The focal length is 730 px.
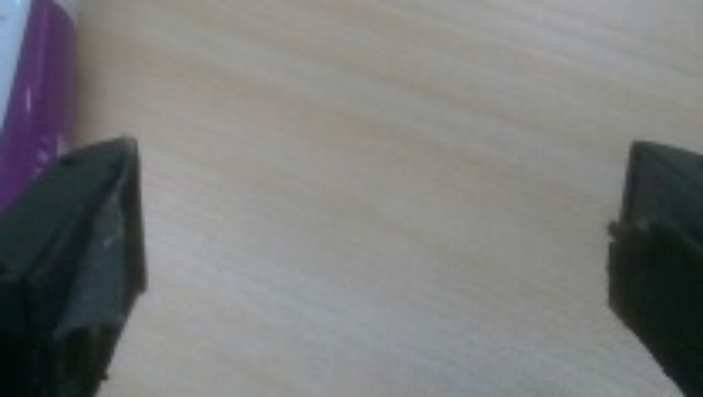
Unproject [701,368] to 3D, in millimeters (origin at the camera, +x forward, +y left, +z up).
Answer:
(78, -35, -17)

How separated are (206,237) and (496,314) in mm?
62

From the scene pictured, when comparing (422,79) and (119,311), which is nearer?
(119,311)

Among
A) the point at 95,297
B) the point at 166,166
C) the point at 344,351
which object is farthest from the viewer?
the point at 166,166

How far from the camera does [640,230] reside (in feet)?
0.275

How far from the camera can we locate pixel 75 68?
0.573ft

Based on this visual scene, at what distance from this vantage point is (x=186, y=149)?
170 mm

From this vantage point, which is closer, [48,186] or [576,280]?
[48,186]

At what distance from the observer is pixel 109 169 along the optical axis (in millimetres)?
88

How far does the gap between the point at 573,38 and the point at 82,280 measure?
140 millimetres

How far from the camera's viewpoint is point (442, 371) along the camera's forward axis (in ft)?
0.458

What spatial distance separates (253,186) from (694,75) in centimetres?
10.4

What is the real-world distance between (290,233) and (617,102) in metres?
0.080

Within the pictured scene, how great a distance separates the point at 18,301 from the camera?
6.5cm

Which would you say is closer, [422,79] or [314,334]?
[314,334]

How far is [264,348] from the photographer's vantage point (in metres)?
0.144

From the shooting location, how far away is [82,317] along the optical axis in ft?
0.254

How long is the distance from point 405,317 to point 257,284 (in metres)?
0.031

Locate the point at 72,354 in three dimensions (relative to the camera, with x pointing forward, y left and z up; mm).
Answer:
(75, 29, -16)

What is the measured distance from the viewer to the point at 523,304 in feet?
0.477

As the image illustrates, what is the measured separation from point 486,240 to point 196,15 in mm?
100

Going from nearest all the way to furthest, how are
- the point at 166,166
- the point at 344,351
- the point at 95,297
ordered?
the point at 95,297
the point at 344,351
the point at 166,166

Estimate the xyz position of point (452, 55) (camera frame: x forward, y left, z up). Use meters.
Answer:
(0.180, -0.025, 0.035)
